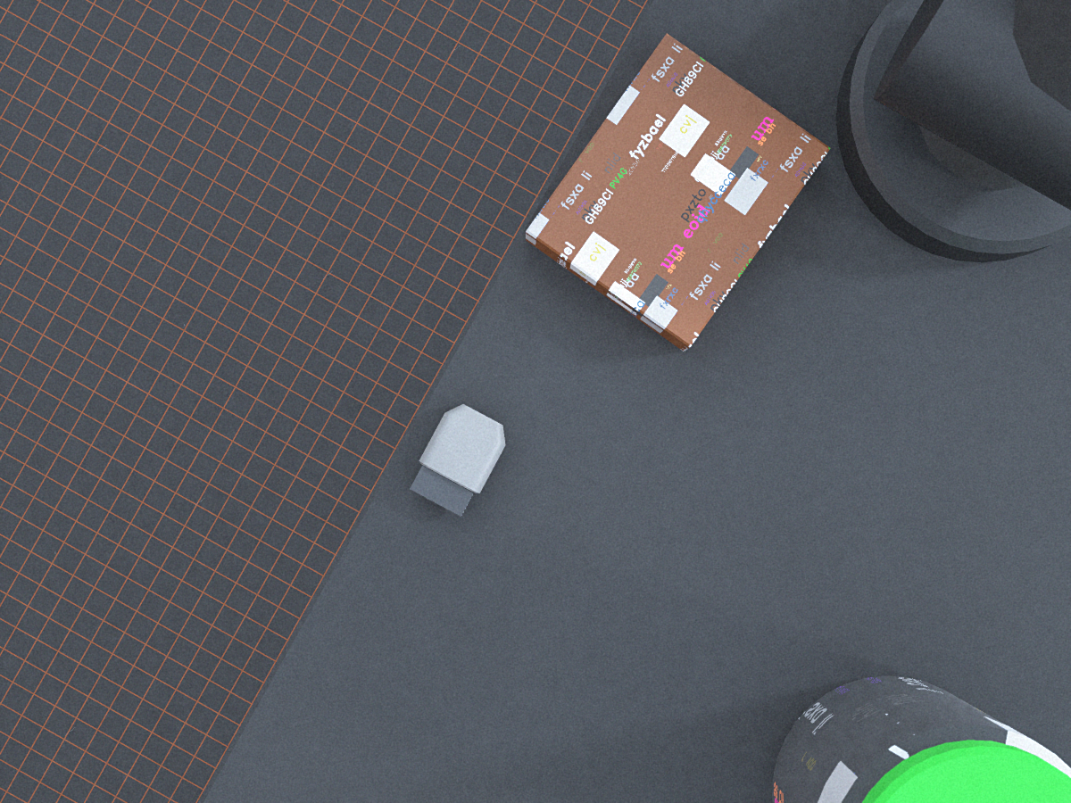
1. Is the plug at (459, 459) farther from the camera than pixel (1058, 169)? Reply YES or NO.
YES
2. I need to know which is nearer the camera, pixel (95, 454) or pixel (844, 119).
I'd say pixel (844, 119).
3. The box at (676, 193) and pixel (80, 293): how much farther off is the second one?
The gap is 79.6cm.
